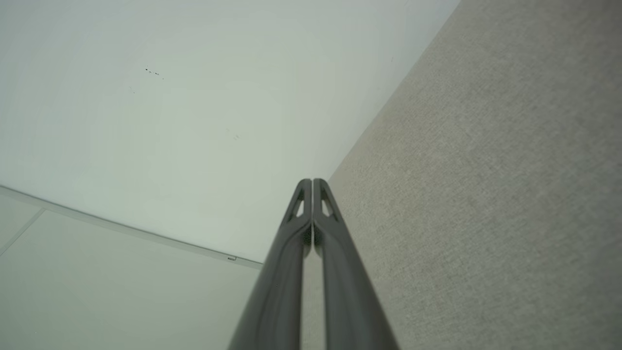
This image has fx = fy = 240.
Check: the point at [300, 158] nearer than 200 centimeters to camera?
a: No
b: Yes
b: Yes
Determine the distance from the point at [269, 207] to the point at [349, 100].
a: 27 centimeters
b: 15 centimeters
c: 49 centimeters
c: 49 centimeters
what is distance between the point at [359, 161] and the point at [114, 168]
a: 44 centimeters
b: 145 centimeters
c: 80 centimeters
c: 80 centimeters
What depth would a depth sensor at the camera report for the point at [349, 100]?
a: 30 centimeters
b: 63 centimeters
b: 63 centimeters
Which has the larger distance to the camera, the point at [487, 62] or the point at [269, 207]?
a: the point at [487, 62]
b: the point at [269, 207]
b: the point at [269, 207]
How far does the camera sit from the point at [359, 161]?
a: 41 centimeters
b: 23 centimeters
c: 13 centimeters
a: 41 centimeters
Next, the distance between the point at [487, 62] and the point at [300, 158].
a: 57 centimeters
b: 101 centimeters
a: 57 centimeters
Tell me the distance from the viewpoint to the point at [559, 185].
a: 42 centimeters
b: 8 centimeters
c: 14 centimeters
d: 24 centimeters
c: 14 centimeters
